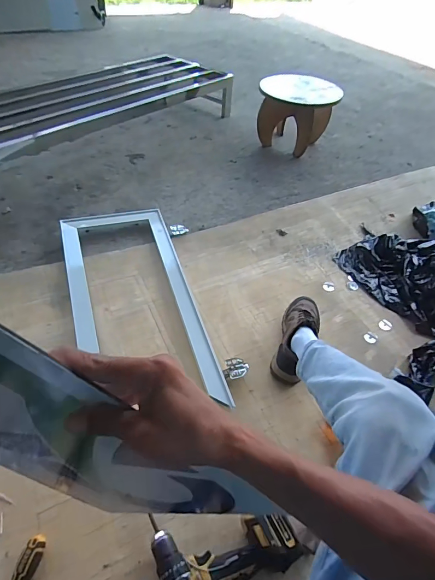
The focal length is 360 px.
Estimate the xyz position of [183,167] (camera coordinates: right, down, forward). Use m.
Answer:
(-0.149, -0.536, 1.557)

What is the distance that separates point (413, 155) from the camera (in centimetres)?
179.3

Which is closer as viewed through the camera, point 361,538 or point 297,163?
point 361,538

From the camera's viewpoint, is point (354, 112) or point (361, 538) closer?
point (361, 538)

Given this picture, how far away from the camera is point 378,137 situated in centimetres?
188.1

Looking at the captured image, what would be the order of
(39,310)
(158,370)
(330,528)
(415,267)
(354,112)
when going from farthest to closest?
1. (354,112)
2. (415,267)
3. (39,310)
4. (330,528)
5. (158,370)

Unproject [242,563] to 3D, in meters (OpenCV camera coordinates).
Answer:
(0.041, 0.442, 0.576)

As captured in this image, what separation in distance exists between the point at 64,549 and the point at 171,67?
221.0 cm

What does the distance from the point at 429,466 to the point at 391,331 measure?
647 millimetres

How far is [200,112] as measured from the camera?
1.94m

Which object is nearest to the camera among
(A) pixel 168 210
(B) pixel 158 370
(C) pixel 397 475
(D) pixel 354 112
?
(B) pixel 158 370

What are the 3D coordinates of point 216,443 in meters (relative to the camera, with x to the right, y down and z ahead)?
(-0.001, 0.107, 0.248)

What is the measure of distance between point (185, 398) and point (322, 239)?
3.576ft

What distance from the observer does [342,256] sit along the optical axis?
1183 millimetres

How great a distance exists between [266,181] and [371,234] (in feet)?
1.66

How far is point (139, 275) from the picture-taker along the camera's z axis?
108.6 centimetres

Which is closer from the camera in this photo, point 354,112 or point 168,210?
point 168,210

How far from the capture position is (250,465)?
0.26 meters

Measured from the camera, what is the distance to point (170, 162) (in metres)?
1.59

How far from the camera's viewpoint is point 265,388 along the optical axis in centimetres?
85.4

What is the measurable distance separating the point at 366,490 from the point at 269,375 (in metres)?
0.60

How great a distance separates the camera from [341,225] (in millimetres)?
1329

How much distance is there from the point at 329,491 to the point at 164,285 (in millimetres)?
848
